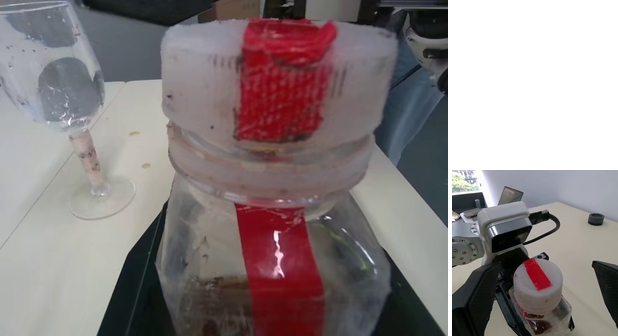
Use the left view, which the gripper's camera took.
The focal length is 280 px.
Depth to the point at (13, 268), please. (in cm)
23.2 cm

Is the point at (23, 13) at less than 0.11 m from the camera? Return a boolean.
false

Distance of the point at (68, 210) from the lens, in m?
0.283 m

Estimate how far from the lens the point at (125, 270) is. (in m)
0.066 m

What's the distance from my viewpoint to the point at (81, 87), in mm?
205 mm

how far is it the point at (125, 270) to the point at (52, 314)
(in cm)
18.7 cm

